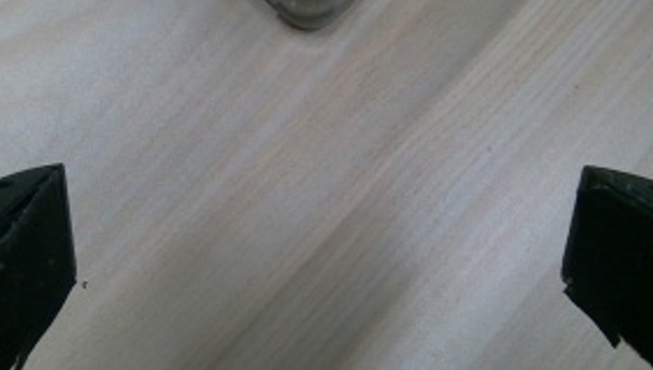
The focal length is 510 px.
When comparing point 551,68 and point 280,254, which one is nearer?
point 280,254

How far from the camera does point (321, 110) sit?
14.2 centimetres

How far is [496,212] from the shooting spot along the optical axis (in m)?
0.147

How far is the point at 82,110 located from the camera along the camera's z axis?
0.130 metres

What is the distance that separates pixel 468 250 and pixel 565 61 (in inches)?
2.55

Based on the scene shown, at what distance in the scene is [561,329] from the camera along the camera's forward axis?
0.146 meters

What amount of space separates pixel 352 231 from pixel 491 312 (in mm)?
43

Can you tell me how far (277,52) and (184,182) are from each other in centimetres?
4.5

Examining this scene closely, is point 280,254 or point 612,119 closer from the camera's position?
point 280,254

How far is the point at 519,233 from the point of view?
5.80 inches

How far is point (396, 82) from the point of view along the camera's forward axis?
0.146 m

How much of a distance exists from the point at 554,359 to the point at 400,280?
0.046 meters

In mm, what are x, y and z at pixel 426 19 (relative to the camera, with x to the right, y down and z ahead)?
(29, -49, 151)

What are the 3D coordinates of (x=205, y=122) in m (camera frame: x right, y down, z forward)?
(-0.033, -0.017, 0.136)

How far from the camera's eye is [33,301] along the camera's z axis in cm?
7.4

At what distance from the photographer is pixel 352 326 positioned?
0.445 feet

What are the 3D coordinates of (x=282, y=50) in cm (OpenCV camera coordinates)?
(-1.3, -3.9, 14.2)

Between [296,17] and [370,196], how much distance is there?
0.053 m

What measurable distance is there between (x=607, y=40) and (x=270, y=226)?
0.117 metres

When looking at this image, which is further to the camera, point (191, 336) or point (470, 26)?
point (470, 26)

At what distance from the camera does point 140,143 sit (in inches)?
5.19
